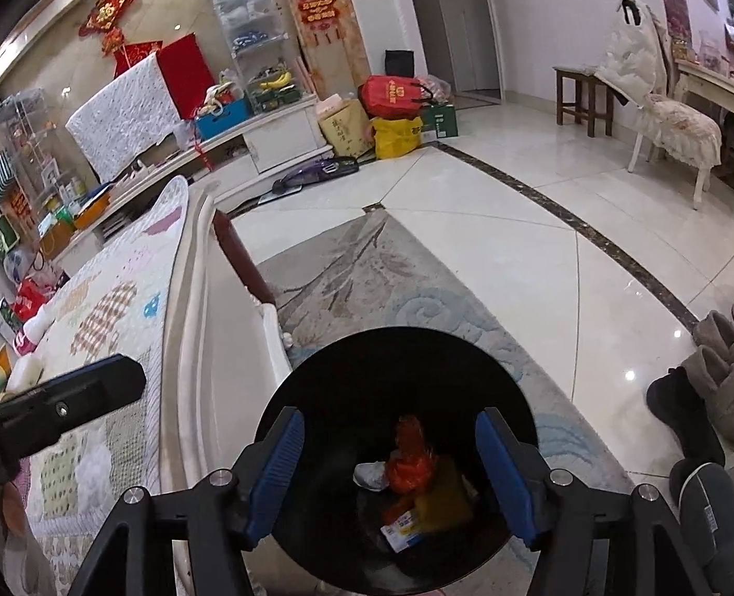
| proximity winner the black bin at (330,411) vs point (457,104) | the black bin at (330,411) |
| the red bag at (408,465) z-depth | 318 mm |
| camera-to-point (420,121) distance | 1577 mm |
